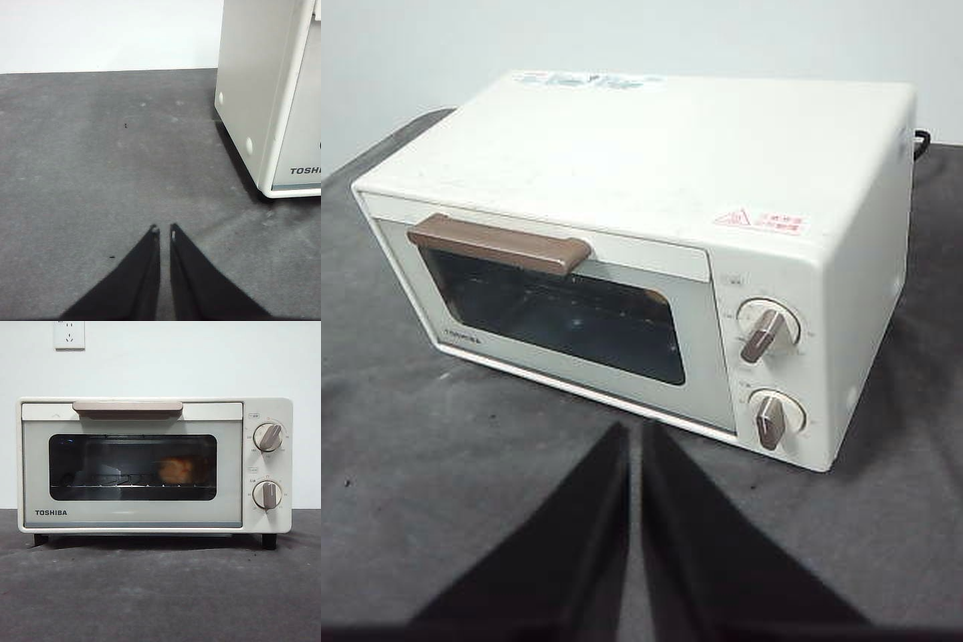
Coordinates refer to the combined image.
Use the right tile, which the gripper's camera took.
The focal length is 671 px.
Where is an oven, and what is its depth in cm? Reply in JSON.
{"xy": [650, 254], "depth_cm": 39.5}
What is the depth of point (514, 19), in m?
0.93
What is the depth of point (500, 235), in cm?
43.9
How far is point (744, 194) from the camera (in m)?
0.40
